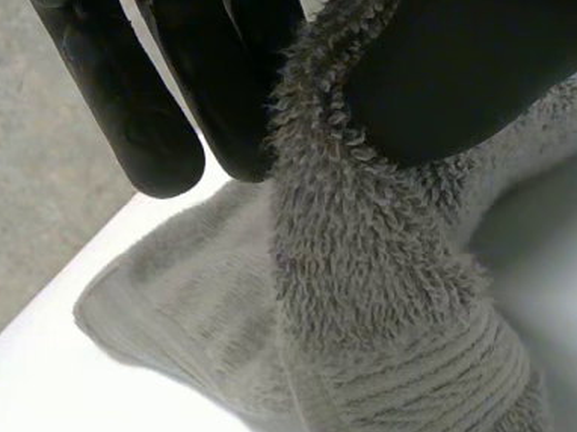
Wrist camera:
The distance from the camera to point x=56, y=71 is 0.580 metres.
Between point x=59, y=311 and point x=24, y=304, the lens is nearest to point x=59, y=311.
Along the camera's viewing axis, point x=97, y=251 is 0.586 metres out.
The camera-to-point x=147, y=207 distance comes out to 0.574 metres.
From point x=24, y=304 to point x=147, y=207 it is 0.172 metres.
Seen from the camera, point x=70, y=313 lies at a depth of 0.513 metres.
